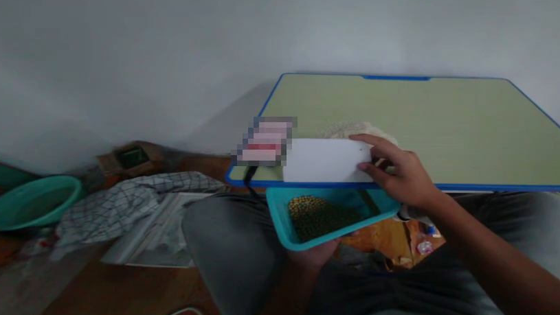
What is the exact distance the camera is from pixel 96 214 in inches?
43.39

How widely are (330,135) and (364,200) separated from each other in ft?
0.607

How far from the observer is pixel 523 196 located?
338mm

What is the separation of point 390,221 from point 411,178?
77.6 centimetres

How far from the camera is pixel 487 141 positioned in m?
0.366

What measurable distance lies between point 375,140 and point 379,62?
0.460 meters

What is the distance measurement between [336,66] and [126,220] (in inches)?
41.31

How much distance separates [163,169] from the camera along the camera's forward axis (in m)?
1.277

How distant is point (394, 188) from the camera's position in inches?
9.57

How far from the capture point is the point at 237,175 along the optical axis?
379 millimetres

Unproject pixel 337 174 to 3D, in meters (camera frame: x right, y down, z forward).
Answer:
(0.082, 0.034, 0.312)

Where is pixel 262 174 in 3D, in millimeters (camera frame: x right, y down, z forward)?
(-22, 35, 368)

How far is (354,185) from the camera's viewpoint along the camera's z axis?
30.6cm

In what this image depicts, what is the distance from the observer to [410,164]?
0.237 meters

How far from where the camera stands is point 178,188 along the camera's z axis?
1.124 meters

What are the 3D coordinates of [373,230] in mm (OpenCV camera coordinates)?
(389, 415, 873)
